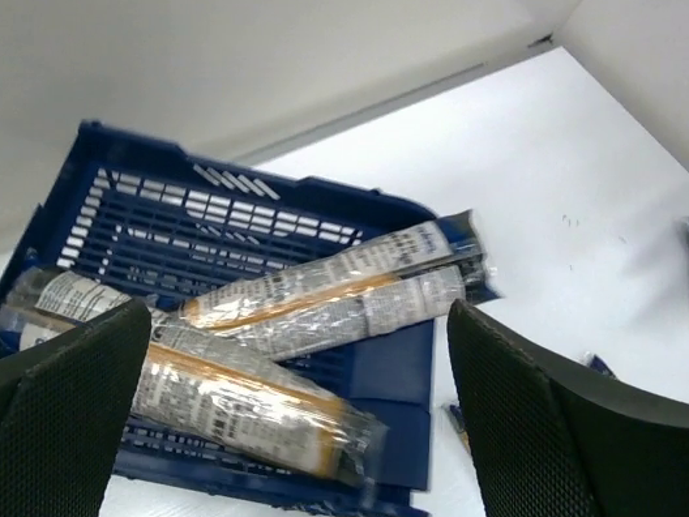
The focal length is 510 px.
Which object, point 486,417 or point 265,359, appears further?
point 265,359

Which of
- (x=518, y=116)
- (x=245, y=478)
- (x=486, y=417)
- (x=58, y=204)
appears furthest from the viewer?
(x=518, y=116)

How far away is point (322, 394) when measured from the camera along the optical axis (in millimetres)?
340

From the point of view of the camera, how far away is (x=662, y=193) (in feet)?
2.907

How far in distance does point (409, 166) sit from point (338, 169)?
0.112 m

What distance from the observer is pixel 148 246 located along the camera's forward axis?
0.437 meters

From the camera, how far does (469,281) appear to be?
1.379 feet

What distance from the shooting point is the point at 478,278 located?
0.424 meters

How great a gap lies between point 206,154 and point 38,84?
0.886ft

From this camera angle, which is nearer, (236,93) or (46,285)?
(46,285)

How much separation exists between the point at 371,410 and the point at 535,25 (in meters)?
0.848

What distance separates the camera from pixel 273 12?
21.55 inches

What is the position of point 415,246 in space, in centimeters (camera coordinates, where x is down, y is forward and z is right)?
(-1.0, 41.9, 5.7)

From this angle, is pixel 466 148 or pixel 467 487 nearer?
pixel 467 487

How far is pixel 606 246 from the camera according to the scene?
2.650ft

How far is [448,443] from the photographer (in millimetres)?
618

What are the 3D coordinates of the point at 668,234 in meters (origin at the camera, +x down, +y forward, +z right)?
(-0.039, 0.847, 0.521)

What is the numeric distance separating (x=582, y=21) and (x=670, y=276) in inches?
20.01

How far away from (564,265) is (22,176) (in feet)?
2.368

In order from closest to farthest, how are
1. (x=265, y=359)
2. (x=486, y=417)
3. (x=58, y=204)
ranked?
(x=486, y=417)
(x=265, y=359)
(x=58, y=204)

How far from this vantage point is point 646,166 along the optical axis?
90.9 centimetres

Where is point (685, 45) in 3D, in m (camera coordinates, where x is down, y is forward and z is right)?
(-0.352, 0.863, 0.562)

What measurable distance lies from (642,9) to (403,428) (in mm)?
881
